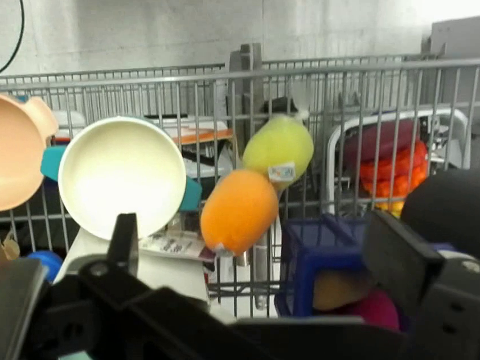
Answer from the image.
I'm about to grab the orange ball. How wide is it in m? Round it. Answer in a sentence.

Measured across, the orange ball comes to 0.08 m.

How far away does the orange ball sit from the point where this was shot in m? Round it. Answer in a sentence.

Looking through the camera, the orange ball is about 0.37 m away.

